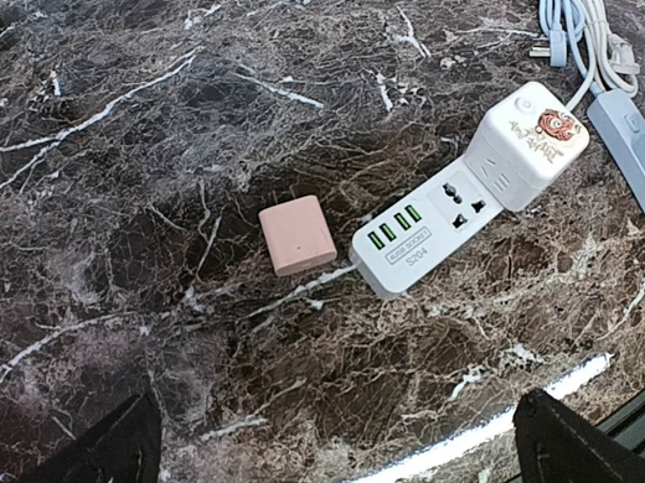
Scanning the camera image from right to left, does the white power strip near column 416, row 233 show up earlier than the gripper?
Answer:
Yes.
Which direction, left or right as seen in the image, should the white power strip be nudged to get it farther from the pink block near column 300, row 245?
Answer:
Right.
